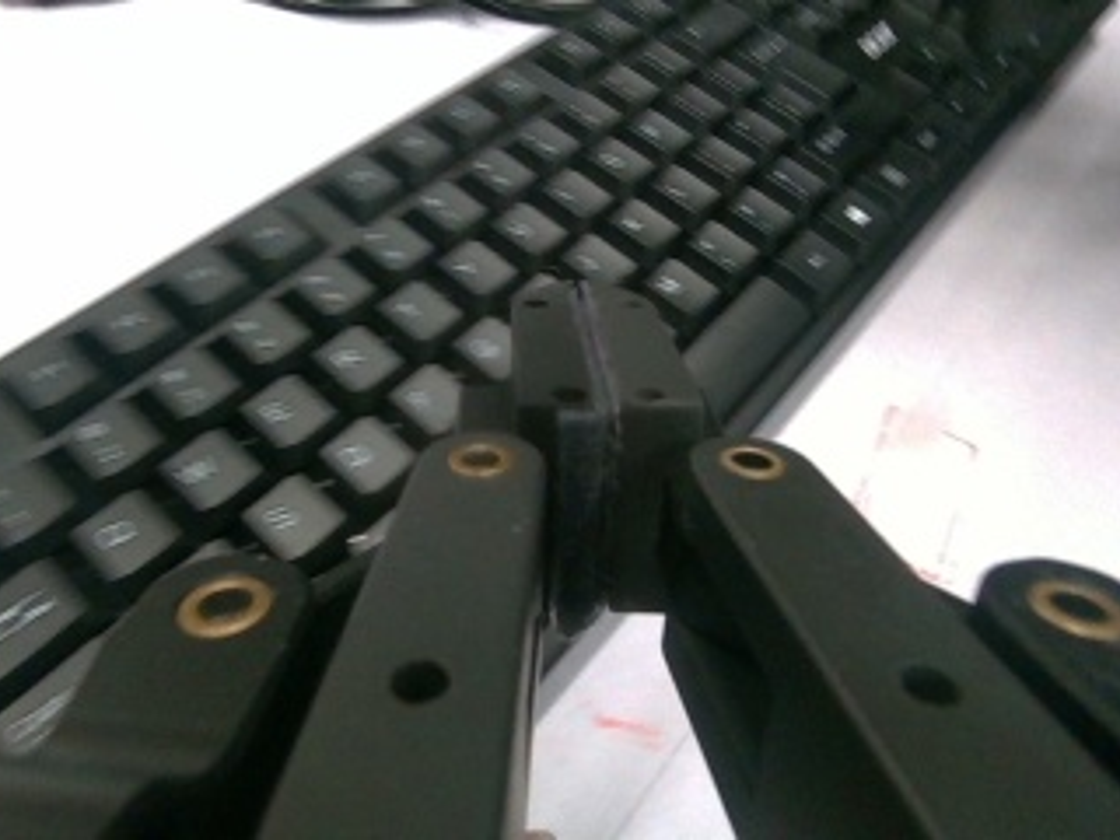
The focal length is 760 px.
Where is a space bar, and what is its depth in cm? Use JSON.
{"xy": [736, 351], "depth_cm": 17.9}
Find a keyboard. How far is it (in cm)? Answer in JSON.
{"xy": [708, 155], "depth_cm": 21.2}
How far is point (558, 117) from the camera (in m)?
0.21
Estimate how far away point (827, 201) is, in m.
0.21
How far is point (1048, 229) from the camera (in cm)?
24.2
